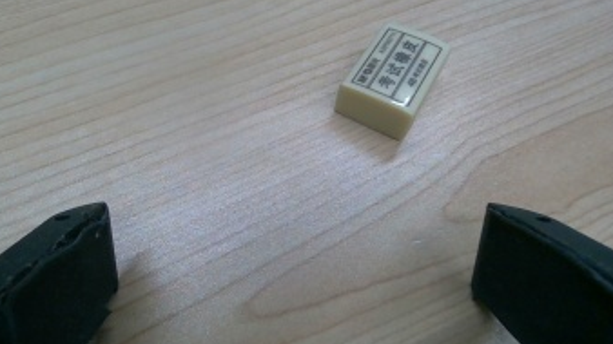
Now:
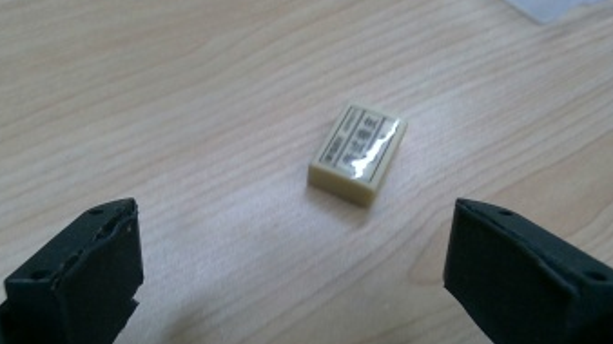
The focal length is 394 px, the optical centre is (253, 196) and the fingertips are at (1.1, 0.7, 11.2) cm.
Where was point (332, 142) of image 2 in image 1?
[367, 63]
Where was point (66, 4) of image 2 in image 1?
out of view
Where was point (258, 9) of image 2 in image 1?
out of view
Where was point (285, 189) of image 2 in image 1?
[310, 114]
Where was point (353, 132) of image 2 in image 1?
[390, 54]
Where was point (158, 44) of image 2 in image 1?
out of view
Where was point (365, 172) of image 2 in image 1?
[401, 98]
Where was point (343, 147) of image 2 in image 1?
[379, 69]
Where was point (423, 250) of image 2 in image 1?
[460, 187]
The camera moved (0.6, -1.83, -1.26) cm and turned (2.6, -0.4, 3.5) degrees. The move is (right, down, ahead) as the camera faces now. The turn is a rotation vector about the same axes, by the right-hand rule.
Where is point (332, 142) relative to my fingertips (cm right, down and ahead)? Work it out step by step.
Match in image 1: (367, 63)
Lens distortion: small
Without the rotation = (367, 63) rotated by (-2.6, 0.4, -3.5) degrees = (361, 76)
Parallax in y = 76 - 142 = -66 px
Pixels from centre = 76 - 196 = -120 px
Depth = (focal length · move down - pixels from centre · move ahead) / parallax = (394 · (-1.83) - (-120) · (-1.26)) / (-66) = (-721.02 - 151.2) / (-66) = -872.22 / (-66) = 13.2 cm
Right of the camera = (x - centre x) · depth / focal length = (332 - 253) · 13.2 / 394 = 2.6 cm
Down from the camera = (y - centre y) · depth / focal length = (142 - 196) · 13.2 / 394 = -1.8 cm
Offset = (right, down, depth) - fingertips = (2.6, -1.8, 13.2) - (1.1, 0.7, 11.2) = (1.5, -2.5, 2.0) cm
Would closing now pinch that exact spot? no
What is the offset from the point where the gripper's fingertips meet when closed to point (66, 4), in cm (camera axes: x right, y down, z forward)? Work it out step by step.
Match in image 1: out of view, so can't triangulate
Estimated depth ≈ 19.4 cm
Right of the camera ≈ -9.3 cm
Down from the camera ≈ -9.6 cm
Offset = (right, down, depth) - fingertips = (-9.3, -9.6, 19.4) - (1.1, 0.7, 11.2) = (-10.4, -10.3, 8.2) cm
Would closing now pinch that exact spot? no
